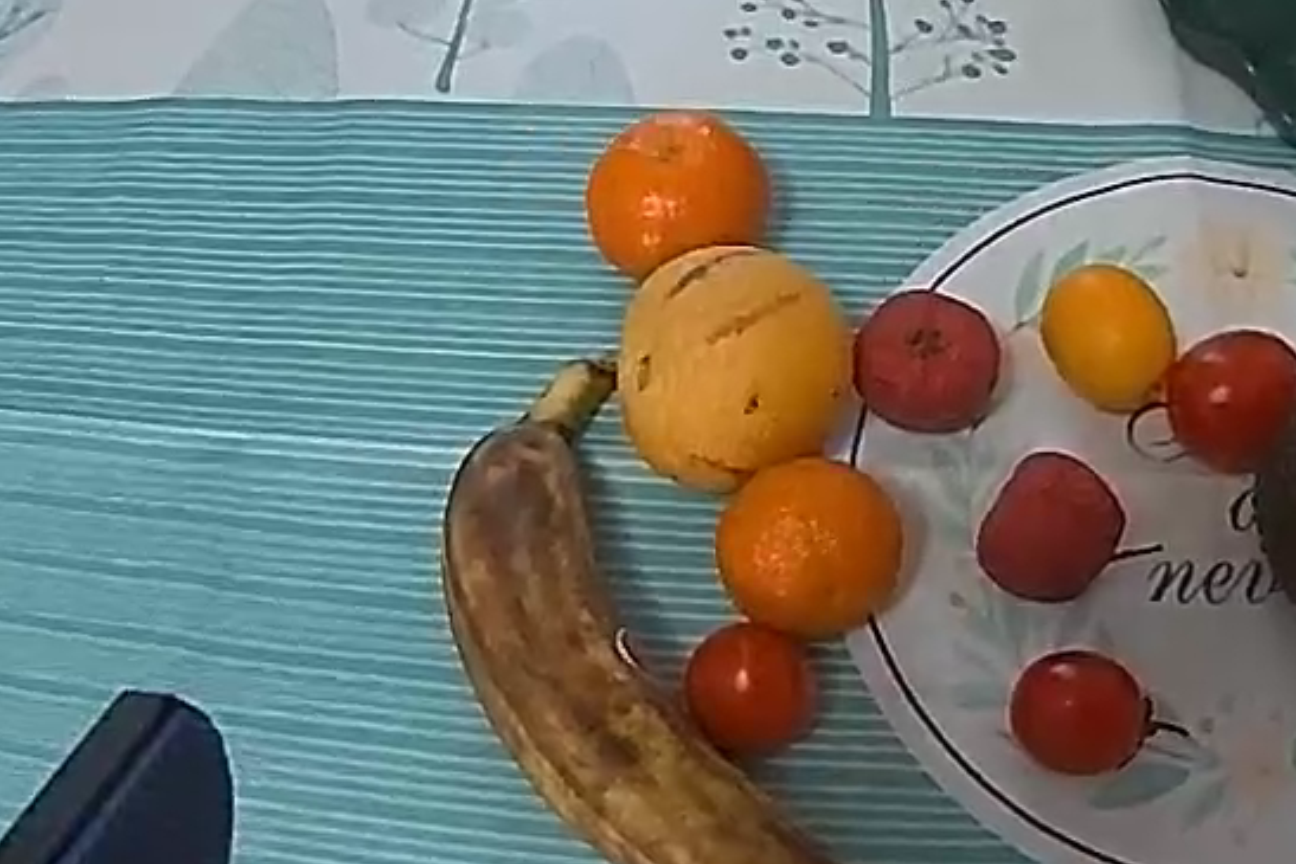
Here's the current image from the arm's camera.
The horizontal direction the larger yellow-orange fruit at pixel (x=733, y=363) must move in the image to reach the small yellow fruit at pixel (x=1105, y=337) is right.
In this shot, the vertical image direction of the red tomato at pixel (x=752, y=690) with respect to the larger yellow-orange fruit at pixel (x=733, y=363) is down.
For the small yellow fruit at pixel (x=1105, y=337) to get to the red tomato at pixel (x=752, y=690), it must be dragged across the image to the left.
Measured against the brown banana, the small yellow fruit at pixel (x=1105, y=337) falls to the right in the image.
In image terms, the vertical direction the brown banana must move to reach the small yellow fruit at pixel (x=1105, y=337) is up.
